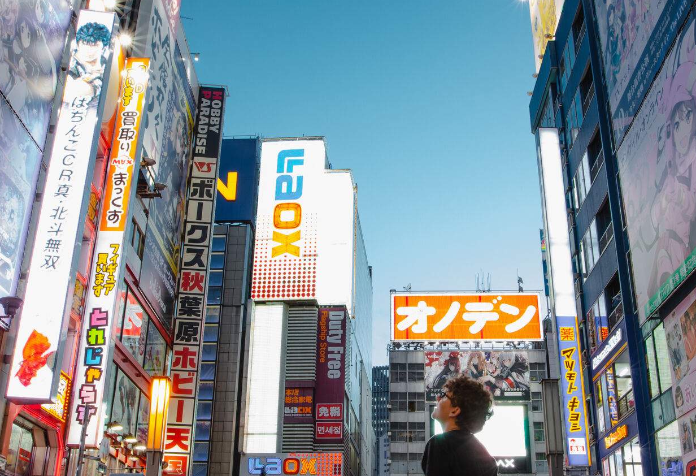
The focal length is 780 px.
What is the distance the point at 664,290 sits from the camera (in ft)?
79.2

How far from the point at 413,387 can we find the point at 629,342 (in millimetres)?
44383

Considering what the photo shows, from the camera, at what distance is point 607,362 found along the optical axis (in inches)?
1251

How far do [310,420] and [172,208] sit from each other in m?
47.0

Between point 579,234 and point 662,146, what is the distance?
1268cm

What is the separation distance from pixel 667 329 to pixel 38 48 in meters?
20.5

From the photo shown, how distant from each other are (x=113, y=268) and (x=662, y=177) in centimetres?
1734

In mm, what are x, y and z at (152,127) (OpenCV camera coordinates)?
(-7680, -4272, 31392)

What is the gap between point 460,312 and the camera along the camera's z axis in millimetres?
61829

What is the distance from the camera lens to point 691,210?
21959 millimetres

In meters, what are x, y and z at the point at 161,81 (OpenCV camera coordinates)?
(-7.75, -6.46, 33.35)

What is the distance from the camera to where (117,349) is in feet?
95.3

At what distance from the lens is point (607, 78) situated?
104ft

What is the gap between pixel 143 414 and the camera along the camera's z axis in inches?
1327

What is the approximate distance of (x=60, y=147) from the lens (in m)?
22.4

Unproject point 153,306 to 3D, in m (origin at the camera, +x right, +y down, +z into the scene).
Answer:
(-8.22, 3.00, 33.19)

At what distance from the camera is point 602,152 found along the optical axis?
33.1 metres
